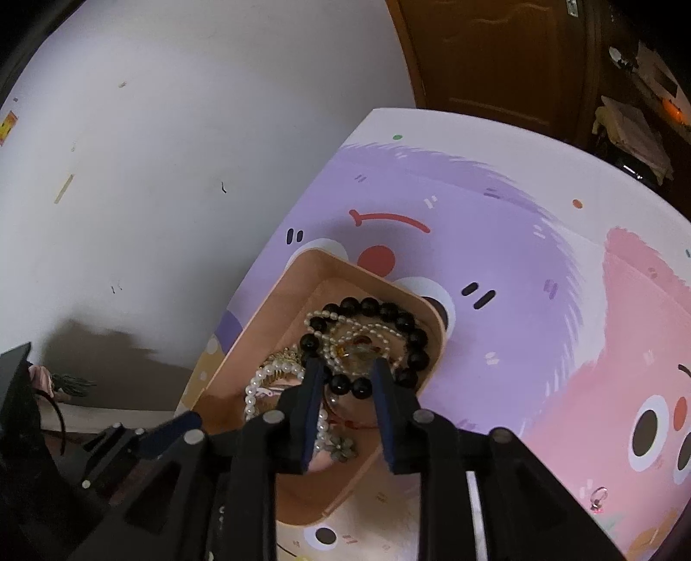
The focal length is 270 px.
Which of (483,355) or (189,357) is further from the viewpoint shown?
(189,357)

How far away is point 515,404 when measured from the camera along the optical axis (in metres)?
0.148

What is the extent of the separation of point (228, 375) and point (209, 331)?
64.9 centimetres

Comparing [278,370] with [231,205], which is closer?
[278,370]

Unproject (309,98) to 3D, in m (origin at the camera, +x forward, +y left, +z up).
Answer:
(0.656, 0.116, 0.627)

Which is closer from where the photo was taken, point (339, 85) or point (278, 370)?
point (278, 370)

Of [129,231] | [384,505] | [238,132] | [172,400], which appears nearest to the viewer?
[384,505]

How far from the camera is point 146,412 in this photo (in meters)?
0.443

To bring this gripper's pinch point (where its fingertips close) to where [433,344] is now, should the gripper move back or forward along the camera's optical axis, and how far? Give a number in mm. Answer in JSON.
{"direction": "forward", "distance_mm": 42}

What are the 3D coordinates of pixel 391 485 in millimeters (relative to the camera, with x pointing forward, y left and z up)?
(154, -33, -136)

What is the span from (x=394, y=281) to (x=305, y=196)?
6.25 inches

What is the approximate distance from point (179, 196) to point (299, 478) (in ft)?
2.051

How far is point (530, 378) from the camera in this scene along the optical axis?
151mm

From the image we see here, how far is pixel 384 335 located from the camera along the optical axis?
0.197 meters

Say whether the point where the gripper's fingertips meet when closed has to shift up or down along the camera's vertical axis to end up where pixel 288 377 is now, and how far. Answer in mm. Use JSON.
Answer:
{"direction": "down", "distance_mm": 21}

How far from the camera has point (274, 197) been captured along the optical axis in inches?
29.55

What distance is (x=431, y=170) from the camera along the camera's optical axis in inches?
9.92

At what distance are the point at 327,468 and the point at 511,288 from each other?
0.200 m

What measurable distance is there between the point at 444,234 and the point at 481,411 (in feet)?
0.492

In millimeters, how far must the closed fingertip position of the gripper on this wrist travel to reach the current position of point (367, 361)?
56

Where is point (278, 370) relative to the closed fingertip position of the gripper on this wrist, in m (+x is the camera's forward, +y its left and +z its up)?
(0.048, 0.049, -0.015)

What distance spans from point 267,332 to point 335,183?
18.7cm

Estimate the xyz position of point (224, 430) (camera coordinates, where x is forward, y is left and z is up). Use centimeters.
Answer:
(19.3, 10.6, -11.6)

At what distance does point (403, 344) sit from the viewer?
7.46 inches

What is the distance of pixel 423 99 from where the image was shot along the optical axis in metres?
1.087

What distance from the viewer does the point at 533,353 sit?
0.157 m

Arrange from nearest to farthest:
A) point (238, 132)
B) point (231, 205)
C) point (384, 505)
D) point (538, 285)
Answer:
point (384, 505), point (538, 285), point (238, 132), point (231, 205)
